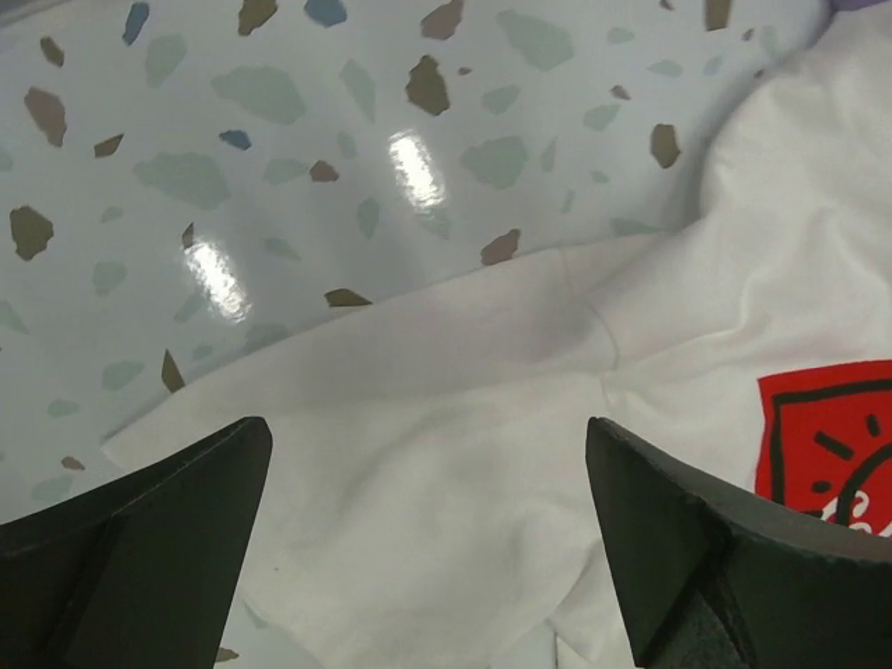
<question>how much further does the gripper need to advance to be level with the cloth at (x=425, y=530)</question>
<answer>0.7in</answer>
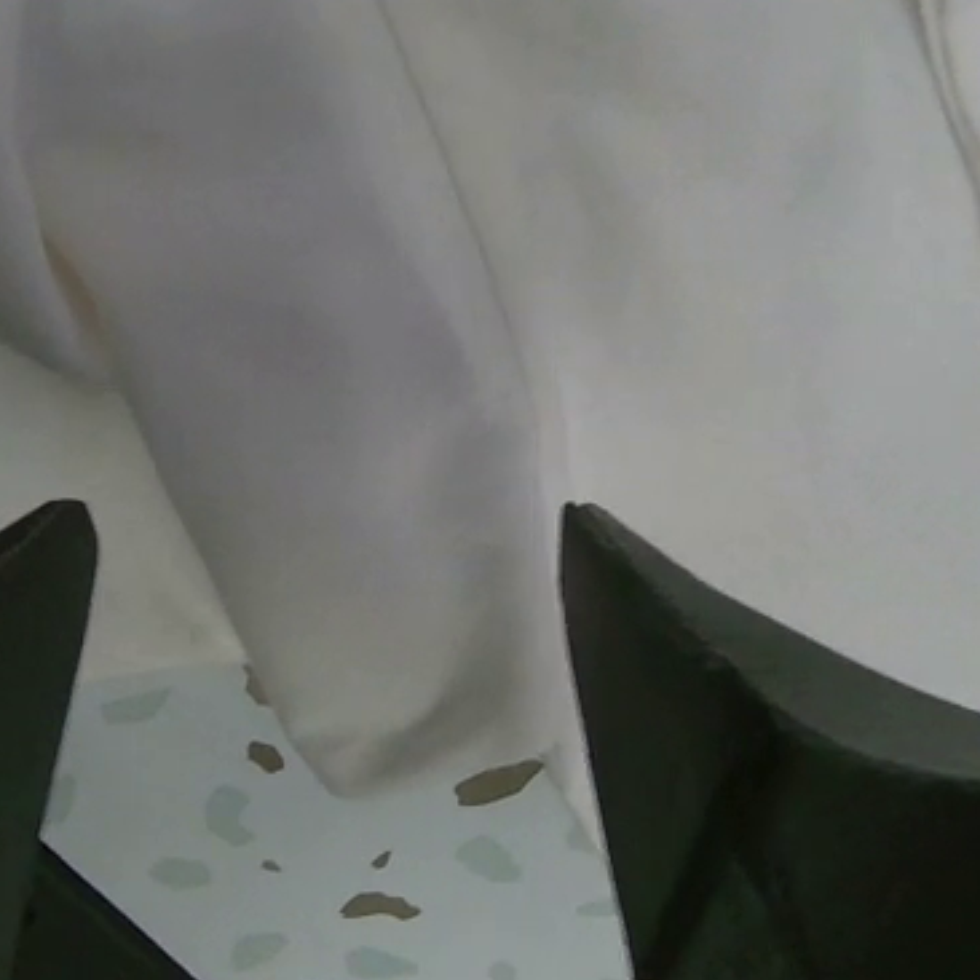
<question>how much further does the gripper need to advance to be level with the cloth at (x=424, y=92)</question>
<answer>2.1in</answer>
